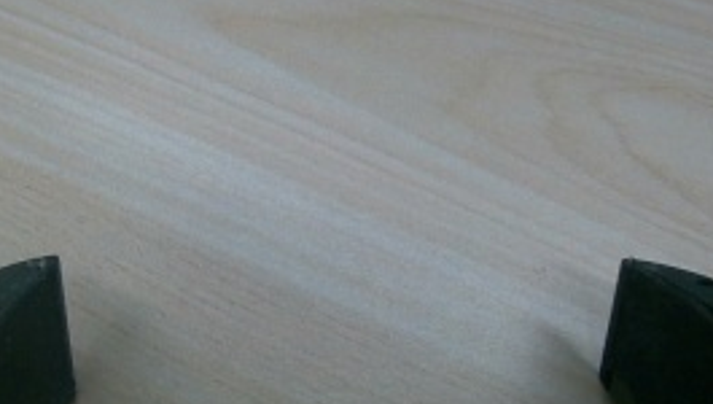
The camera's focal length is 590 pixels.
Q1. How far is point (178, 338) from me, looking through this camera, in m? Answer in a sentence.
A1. The distance from the camera to point (178, 338) is 0.100 m.

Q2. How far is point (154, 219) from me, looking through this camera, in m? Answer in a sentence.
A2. The distance from the camera to point (154, 219) is 0.111 m.

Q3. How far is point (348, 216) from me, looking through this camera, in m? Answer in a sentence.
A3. The distance from the camera to point (348, 216) is 0.116 m.

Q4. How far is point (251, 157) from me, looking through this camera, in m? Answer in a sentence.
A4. The distance from the camera to point (251, 157) is 0.120 m.

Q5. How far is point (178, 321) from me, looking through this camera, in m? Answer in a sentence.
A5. The distance from the camera to point (178, 321) is 0.101 m.

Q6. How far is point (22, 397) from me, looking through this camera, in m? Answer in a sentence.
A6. The distance from the camera to point (22, 397) is 0.067 m.

